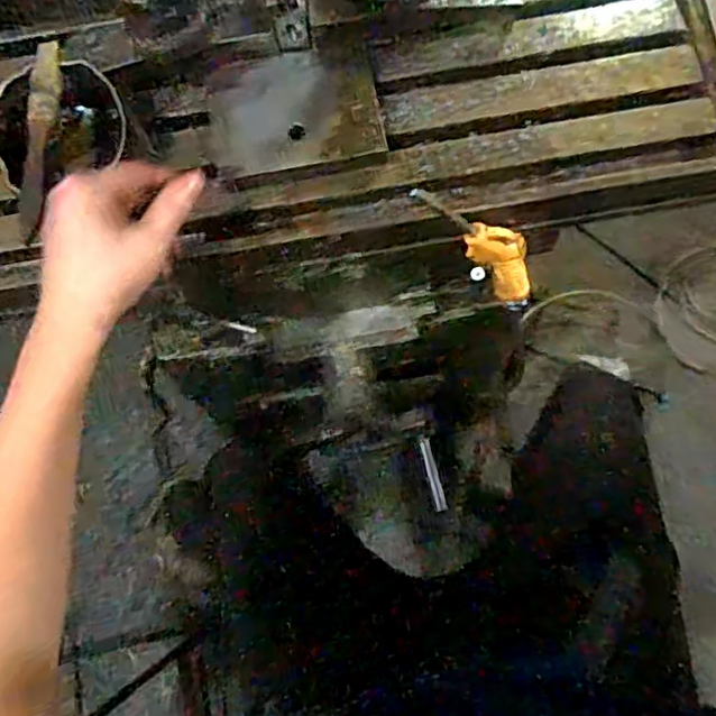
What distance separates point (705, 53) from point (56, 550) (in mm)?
617

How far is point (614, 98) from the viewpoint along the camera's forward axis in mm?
512

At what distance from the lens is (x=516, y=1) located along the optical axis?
520 millimetres

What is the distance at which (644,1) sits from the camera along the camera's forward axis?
551 millimetres

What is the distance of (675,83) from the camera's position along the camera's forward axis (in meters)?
0.512

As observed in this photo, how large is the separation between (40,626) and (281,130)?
375 mm

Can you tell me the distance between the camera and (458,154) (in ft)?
1.699

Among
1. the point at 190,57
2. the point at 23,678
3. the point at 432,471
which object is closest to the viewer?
the point at 23,678

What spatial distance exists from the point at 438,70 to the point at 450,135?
0.059m

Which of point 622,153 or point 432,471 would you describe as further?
point 432,471

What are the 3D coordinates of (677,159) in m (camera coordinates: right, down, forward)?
(0.249, -0.154, 0.518)

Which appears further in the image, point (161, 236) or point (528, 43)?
point (528, 43)

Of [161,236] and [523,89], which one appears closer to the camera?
[161,236]

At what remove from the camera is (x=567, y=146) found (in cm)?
51.9

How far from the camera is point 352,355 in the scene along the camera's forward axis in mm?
659

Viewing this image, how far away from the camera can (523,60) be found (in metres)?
0.539

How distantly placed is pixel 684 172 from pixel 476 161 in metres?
0.165

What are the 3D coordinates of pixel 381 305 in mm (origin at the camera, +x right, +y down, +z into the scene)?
(23, -52, 663)

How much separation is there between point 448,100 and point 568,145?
10.0 centimetres

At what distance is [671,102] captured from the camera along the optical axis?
498 mm

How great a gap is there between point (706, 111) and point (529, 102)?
13.0 cm

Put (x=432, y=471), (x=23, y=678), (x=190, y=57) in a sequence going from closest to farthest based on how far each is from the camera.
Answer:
(x=23, y=678) → (x=190, y=57) → (x=432, y=471)

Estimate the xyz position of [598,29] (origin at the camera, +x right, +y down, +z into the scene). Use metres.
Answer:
(0.198, -0.270, 0.546)
